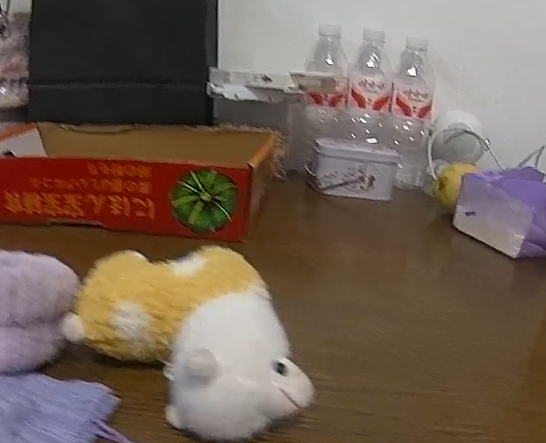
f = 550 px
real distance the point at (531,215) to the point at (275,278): 305 mm
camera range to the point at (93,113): 712 mm
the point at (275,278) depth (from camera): 423 mm
